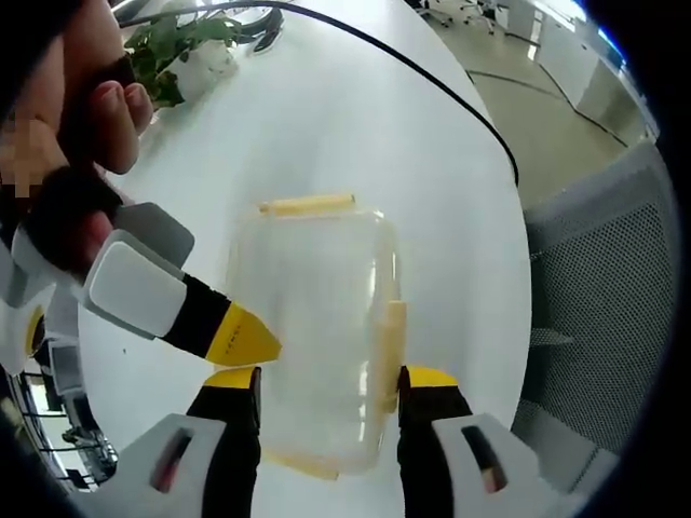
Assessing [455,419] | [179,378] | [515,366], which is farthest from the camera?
[179,378]

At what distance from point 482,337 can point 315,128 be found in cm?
28.5

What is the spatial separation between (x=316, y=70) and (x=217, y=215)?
0.281 metres

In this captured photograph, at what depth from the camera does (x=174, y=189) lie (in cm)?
30.4

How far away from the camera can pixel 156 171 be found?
0.348 metres

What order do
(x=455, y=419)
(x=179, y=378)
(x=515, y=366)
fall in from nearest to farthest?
(x=455, y=419) < (x=515, y=366) < (x=179, y=378)

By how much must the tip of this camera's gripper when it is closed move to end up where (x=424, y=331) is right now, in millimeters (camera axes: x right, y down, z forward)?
(74, 8, 51)

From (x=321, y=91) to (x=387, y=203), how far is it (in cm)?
21.0

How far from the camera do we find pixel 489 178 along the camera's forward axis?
183 mm

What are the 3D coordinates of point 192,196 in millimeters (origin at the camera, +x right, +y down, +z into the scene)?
(-219, -97, 281)

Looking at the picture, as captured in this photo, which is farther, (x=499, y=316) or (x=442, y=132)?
(x=442, y=132)

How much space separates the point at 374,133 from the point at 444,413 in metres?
0.255

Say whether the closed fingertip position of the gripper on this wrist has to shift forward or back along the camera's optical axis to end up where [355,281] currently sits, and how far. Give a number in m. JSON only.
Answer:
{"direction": "forward", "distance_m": 0.066}

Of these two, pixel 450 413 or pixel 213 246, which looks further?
pixel 213 246

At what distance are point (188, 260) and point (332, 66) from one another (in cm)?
37.0

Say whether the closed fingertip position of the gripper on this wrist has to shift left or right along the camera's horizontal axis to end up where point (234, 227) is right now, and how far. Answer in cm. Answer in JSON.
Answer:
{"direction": "left", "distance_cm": 11.9}

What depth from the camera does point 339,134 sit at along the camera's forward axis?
0.768 ft

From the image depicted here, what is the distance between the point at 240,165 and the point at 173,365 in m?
0.296

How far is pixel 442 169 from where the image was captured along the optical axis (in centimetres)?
19.7

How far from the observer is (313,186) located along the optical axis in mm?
228

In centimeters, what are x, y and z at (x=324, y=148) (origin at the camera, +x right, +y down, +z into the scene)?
(-1.7, -12.7, 23.5)

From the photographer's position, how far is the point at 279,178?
0.242 m

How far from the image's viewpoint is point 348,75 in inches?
10.10

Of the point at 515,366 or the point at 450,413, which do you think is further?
the point at 515,366

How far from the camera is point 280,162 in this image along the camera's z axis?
0.809 ft

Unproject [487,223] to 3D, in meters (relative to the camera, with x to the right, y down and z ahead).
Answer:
(0.136, -0.035, 0.177)

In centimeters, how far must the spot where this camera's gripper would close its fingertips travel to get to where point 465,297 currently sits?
12.1
